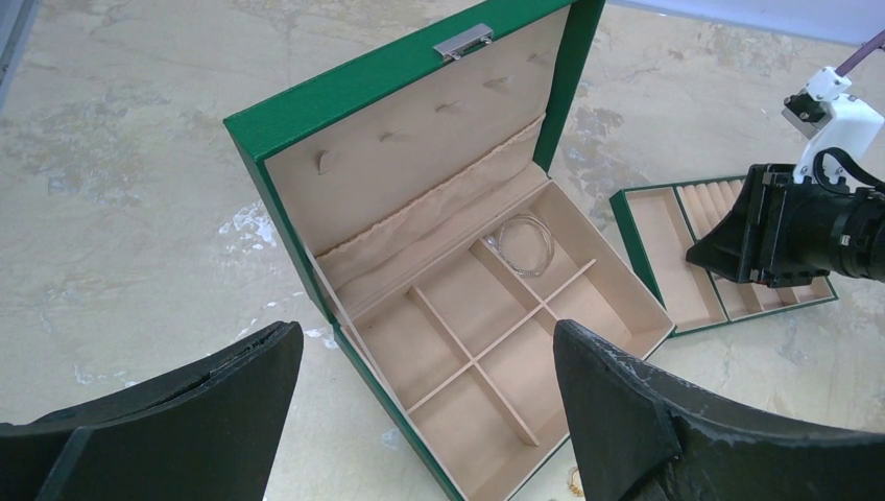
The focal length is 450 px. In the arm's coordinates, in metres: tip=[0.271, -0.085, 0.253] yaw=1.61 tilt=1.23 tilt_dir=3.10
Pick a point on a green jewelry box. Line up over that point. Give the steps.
Green jewelry box: pixel (668, 214)
Going straight down, the gripper lands at: (384, 386)
Offset right in the picture ≈ 0.302 m
Offset up in the picture ≈ 0.192 m
Picture right, in the arm's axes = (cos(yaw), sin(yaw)) = (cos(1.61), sin(1.61)) = (-0.039, 0.999)
Picture up, in the arm's axes = (-sin(yaw), cos(yaw)) = (-0.999, -0.039)
Move = offset right * picture right + offset up * picture up = 0.302 * (-0.039, 0.999) + 0.192 * (-0.999, -0.039) = (-0.204, 0.294) m
Goal = tip + move = (0.271, -0.085) + (-0.204, 0.294) = (0.067, 0.209) m
Length of the move = sqrt((-0.204)^2 + 0.294^2) = 0.358 m
Lined up before moving (within 0.02 m)? 0.358 >= 0.02, so no
